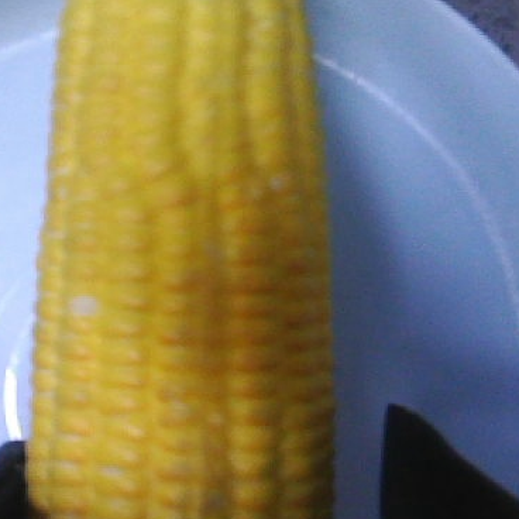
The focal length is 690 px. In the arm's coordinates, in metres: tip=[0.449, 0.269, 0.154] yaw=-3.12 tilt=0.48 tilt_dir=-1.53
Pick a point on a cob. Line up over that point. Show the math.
Cob: pixel (181, 326)
Going straight down, the gripper lands at: (222, 487)
Gap right in the image: about -0.004 m
Gap up in the image: about 0.025 m
Image right, in the arm's axes = (cos(yaw), sin(yaw)) = (cos(-3.12), sin(-3.12)) = (-1.000, -0.022)
Image up, in the arm's axes = (-sin(yaw), cos(yaw)) = (0.022, -1.000)
Move = gap right * image right + gap up * image up = -0.004 * (-1.000, -0.022) + 0.025 * (0.022, -1.000) = (0.005, -0.025) m
New position = tip + move = (0.449, 0.269) + (0.005, -0.025) = (0.454, 0.244) m
Distance to move = sqrt(0.005^2 + (-0.025)^2) = 0.025 m
Lined up already (within 0.02 m)? 0.025 >= 0.02, so no
